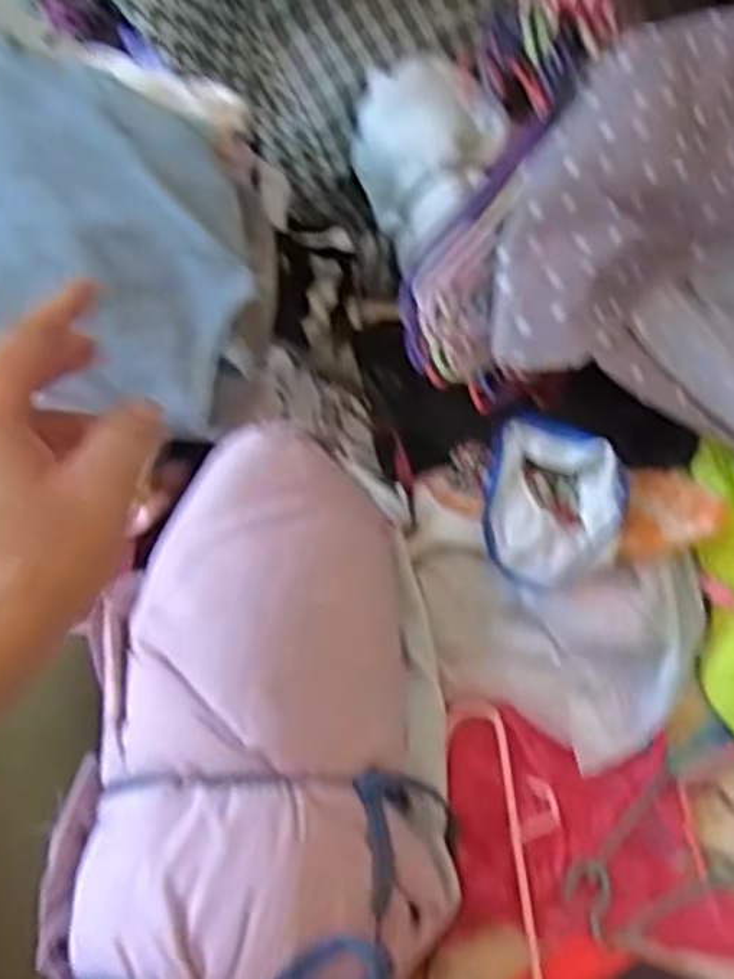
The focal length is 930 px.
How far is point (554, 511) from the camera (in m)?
0.572
